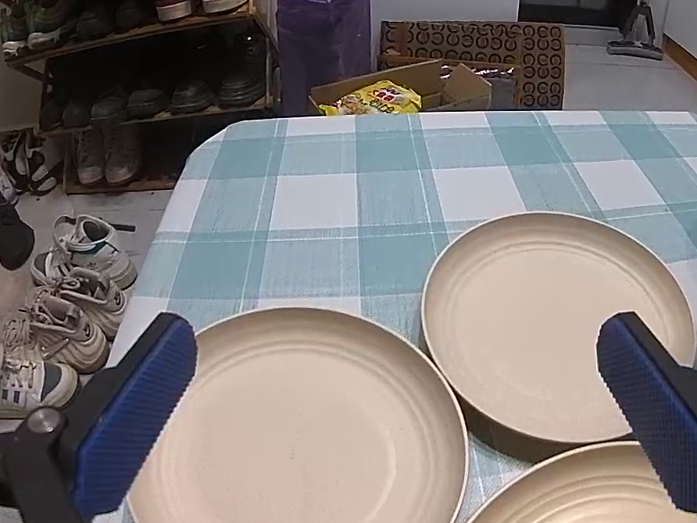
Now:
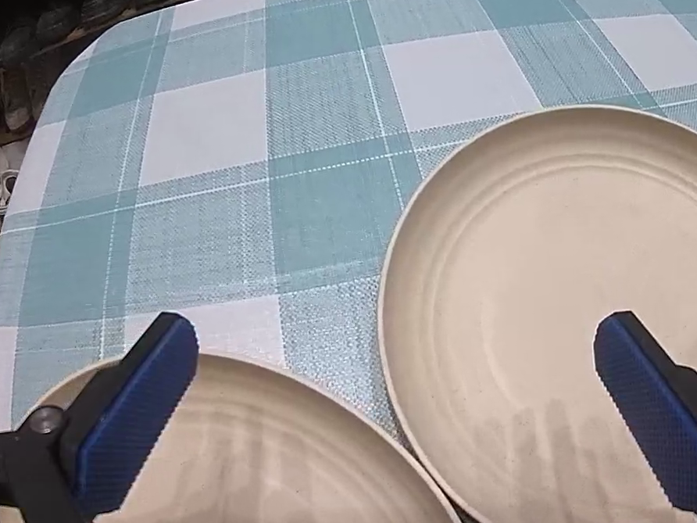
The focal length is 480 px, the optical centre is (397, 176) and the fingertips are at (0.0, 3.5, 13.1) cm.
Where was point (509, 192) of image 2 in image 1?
[497, 259]
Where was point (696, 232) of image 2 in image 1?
[616, 292]
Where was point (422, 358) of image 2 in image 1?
[446, 350]
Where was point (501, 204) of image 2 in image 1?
[491, 265]
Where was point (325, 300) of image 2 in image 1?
[389, 303]
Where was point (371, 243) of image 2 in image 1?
[417, 277]
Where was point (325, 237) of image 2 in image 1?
[390, 271]
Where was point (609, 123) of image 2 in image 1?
[566, 224]
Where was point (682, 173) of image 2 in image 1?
[613, 258]
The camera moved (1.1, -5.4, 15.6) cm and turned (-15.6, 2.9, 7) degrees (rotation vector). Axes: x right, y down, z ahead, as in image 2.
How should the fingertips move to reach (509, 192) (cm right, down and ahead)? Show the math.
In image 1: (497, 259)
Lens distortion: small
Corrected for the turn = (497, 259) rotated by (15.6, -2.9, -7) degrees = (473, 116)
Shift in y = 116 - 192 = -76 px
Pixels from centre = 116 - 176 = -60 px
Depth = (focal length * move down - pixels from centre * move ahead) / shift = (480 * (-5.4) - (-60) * 15.6) / (-76) = (-2592 - (-936)) / (-76) = -1656 / (-76) = 21.8 cm
Right of the camera: about 5.2 cm
Down from the camera: about 0.8 cm
Offset = (right, down, depth) - fingertips = (5.2, 0.8, 21.8) - (0.0, 3.5, 13.1) = (5.2, -2.7, 8.7) cm
Between the fingers? no
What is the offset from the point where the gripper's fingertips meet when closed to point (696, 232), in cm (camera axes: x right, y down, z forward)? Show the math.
In image 1: (616, 292)
Lens distortion: too large to triangulate
Estimated depth: about 19.4 cm
Right of the camera: about 14.1 cm
Down from the camera: about 2.7 cm
Offset = (right, down, depth) - fingertips = (14.1, 2.7, 19.4) - (0.0, 3.5, 13.1) = (14.1, -0.8, 6.3) cm
Between the fingers? no
